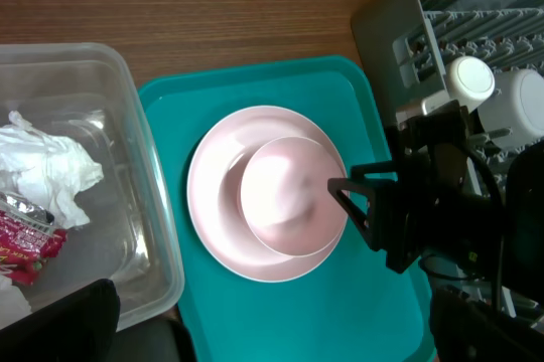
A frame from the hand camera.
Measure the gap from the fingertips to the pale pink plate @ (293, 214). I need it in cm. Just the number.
27.3

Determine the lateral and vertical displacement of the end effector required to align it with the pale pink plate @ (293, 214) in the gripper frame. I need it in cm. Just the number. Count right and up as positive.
2.0, -12.2

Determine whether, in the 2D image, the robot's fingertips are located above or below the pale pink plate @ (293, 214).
below

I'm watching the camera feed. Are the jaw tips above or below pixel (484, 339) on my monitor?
above

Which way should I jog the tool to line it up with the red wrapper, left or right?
left

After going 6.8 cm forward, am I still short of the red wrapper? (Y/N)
Y

